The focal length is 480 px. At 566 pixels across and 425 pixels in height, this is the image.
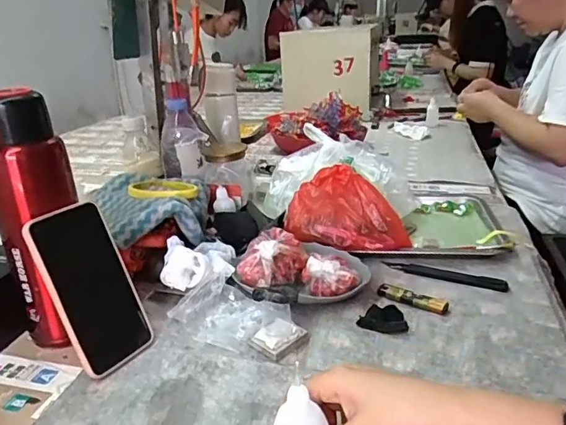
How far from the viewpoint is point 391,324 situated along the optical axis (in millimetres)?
506

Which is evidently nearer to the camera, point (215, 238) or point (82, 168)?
point (215, 238)

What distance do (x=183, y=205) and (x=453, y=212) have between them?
0.430m

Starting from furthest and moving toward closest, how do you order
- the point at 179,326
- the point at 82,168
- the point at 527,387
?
1. the point at 82,168
2. the point at 179,326
3. the point at 527,387

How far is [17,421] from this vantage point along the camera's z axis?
420 mm

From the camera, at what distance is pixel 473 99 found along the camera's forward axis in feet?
3.841

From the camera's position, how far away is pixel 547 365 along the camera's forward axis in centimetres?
45.1

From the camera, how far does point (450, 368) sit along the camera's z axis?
0.452 metres

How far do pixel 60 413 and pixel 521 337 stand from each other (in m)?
0.442

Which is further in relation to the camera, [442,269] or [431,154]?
[431,154]

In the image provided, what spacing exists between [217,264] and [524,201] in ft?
2.812

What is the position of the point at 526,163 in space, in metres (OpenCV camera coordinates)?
(0.575, -0.115, 1.141)

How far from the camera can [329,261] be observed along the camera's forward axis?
0.572m

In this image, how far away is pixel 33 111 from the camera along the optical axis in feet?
1.493

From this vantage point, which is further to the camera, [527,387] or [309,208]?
[309,208]

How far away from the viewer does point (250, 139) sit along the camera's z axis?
51.49 inches

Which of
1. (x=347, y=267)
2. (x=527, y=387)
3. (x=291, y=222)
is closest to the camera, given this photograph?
(x=527, y=387)

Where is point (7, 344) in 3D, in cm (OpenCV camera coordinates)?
(-29.3, 14.0, 51.3)

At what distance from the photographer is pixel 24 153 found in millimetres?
450

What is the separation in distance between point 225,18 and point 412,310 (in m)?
2.140

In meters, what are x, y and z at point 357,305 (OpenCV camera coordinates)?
(0.086, 0.106, 0.555)

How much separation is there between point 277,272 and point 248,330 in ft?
0.296

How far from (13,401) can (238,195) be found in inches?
15.55
